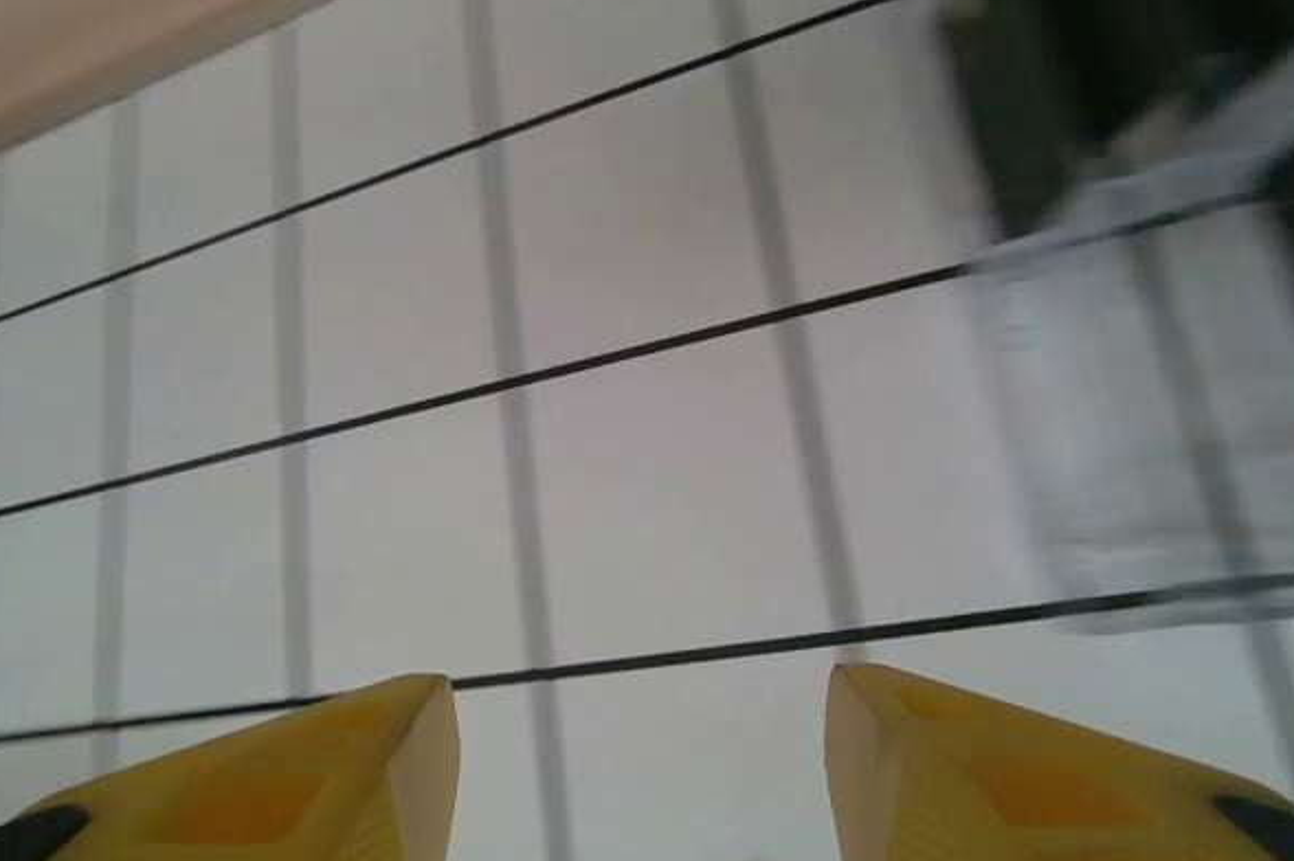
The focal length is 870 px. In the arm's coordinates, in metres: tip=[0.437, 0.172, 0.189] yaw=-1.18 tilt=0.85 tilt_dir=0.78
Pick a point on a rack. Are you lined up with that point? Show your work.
Rack: pixel (1158, 409)
Where the gripper would land if lowered vertically: (882, 679)
Offset right in the image ≈ 0.081 m
Offset up in the image ≈ 0.067 m
Image right, in the arm's axes = (cos(yaw), sin(yaw)) = (cos(-1.18), sin(-1.18)) = (0.381, -0.925)
Image up, in the arm's axes = (-sin(yaw), cos(yaw)) = (0.925, 0.381)
Move = offset right * image right + offset up * image up = 0.081 * (0.381, -0.925) + 0.067 * (0.925, 0.381) = (0.093, -0.049) m
Target = tip + move = (0.437, 0.172) + (0.093, -0.049) = (0.530, 0.123) m
Length of the move = sqrt(0.093^2 + (-0.049)^2) = 0.105 m
Lined up (within 0.02 m)? 0.105 >= 0.02, so no
